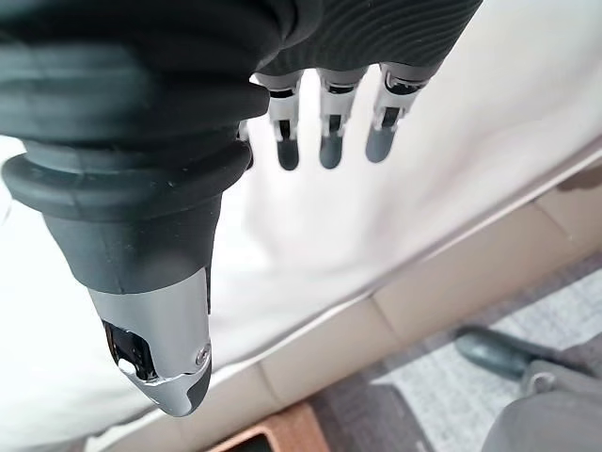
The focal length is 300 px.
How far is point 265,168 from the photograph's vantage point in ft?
1.023

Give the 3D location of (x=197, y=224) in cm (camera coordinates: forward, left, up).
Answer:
(6.9, 2.1, 0.4)

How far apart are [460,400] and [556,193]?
1.437 feet

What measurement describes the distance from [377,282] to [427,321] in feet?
0.286

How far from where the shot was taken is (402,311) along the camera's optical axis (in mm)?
426

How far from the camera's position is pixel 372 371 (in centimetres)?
66.5

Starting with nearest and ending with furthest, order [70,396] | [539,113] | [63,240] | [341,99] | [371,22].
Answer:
1. [63,240]
2. [371,22]
3. [341,99]
4. [539,113]
5. [70,396]

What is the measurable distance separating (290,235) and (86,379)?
0.374 meters

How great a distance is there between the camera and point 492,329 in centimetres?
58.0

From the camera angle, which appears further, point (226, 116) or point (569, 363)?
point (569, 363)

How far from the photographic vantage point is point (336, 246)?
1.120 ft

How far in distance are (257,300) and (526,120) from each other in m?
0.337

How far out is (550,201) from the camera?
359 millimetres

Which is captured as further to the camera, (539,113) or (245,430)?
(245,430)

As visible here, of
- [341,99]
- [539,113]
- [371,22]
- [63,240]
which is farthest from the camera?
[539,113]

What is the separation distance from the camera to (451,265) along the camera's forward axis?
395 millimetres

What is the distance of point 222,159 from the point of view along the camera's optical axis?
68 mm

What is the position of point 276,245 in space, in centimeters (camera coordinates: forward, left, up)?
(33.4, 1.3, -0.5)

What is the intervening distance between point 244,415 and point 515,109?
21.46 inches

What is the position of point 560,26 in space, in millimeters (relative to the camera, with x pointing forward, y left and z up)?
(238, -221, 174)

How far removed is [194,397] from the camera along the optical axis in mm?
99

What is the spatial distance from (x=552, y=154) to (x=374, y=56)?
335 millimetres
